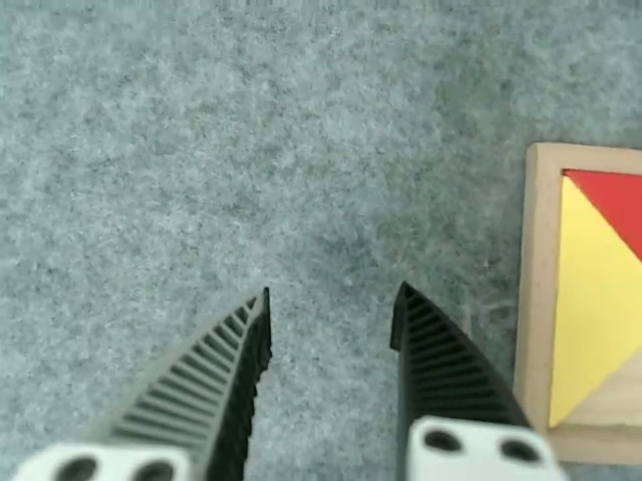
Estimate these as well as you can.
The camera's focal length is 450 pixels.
Need to know how much deeper the point at x=334, y=76 is than the point at x=422, y=310.
[A] 6.6 cm
[B] 3.1 cm
Answer:
A
How far is the point at x=278, y=438 from me, looking through this camera?
[A] 8.2 cm
[B] 17.6 cm
[C] 5.6 cm
[D] 12.0 cm
Answer:
B
Find the distance between the point at x=407, y=168 and the camera.
[A] 73.1 cm
[B] 29.1 cm
[C] 18.4 cm
[D] 46.2 cm
Answer:
C
More than 40 cm between the camera and the point at x=538, y=75?
[A] Yes
[B] No
Answer:
B
